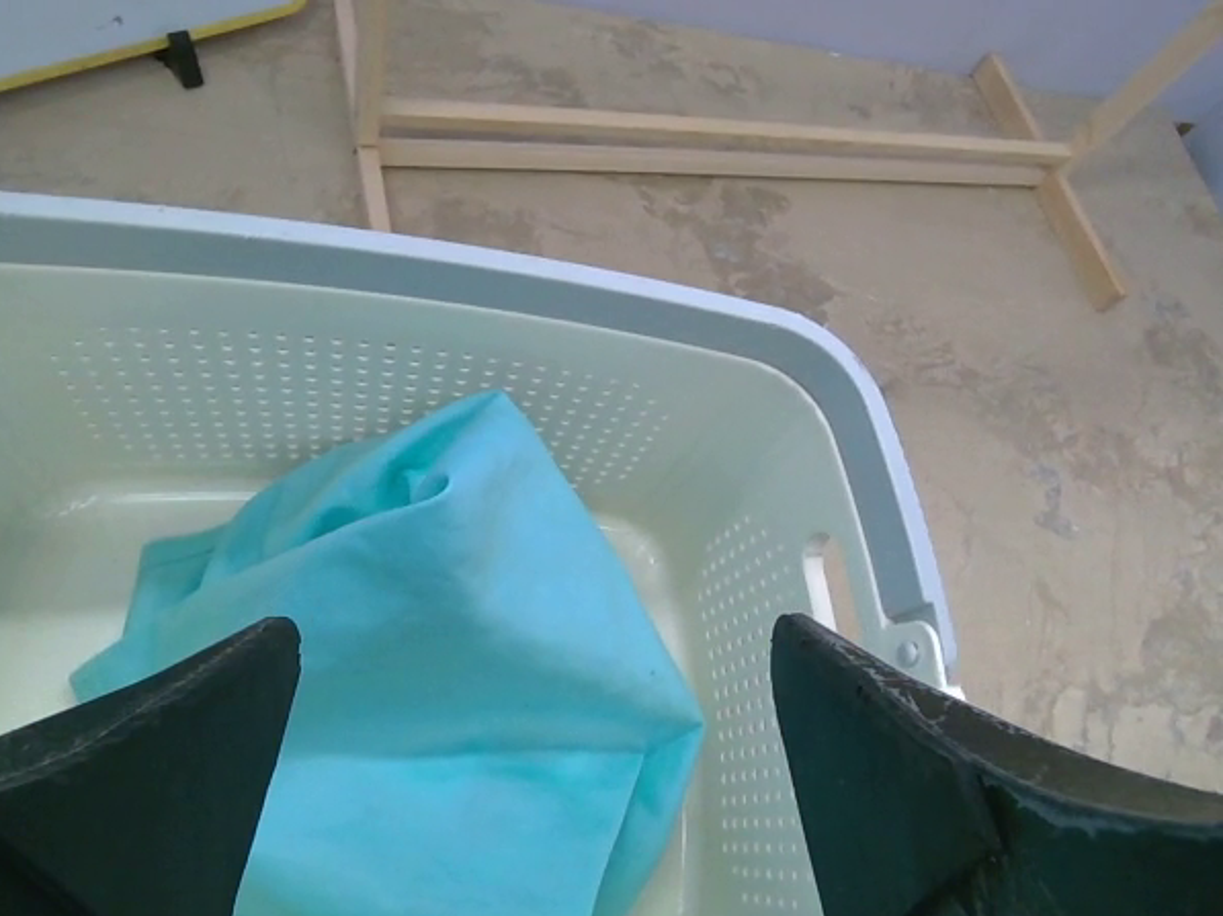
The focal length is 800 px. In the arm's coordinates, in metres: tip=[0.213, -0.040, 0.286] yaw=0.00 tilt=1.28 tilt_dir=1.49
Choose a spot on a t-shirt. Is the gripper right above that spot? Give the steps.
T-shirt: at (425, 677)
Where the gripper would land: (435, 754)
Gap right in the picture ≈ -0.008 m
Gap up in the picture ≈ 0.025 m
Picture right, in the arm's axes = (cos(yaw), sin(yaw)) = (cos(0.00), sin(0.00)) = (1.000, 0.000)
Picture up, in the arm's axes = (-sin(yaw), cos(yaw)) = (0.000, 1.000)
Move = gap right * picture right + gap up * picture up = -0.008 * (1.000, 0.000) + 0.025 * (0.000, 1.000) = (-0.008, 0.025) m
New position = tip + move = (0.213, -0.040) + (-0.008, 0.025) = (0.205, -0.015) m
Distance to move = sqrt((-0.008)^2 + 0.025^2) = 0.026 m
Lined up (within 0.02 m)? 0.026 >= 0.02, so no
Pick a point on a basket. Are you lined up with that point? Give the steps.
Basket: at (875, 462)
Where the gripper would land: (435, 754)
Gap right in the picture ≈ 0.144 m
Gap up in the picture ≈ 0.096 m
Picture right, in the arm's axes = (cos(yaw), sin(yaw)) = (cos(0.00), sin(0.00)) = (1.000, 0.000)
Picture up, in the arm's axes = (-sin(yaw), cos(yaw)) = (0.000, 1.000)
Move = gap right * picture right + gap up * picture up = 0.144 * (1.000, 0.000) + 0.096 * (0.000, 1.000) = (0.144, 0.096) m
New position = tip + move = (0.213, -0.040) + (0.144, 0.096) = (0.357, 0.056) m
Distance to move = sqrt(0.144^2 + 0.096^2) = 0.173 m
Lined up (within 0.02 m)? 0.173 >= 0.02, so no
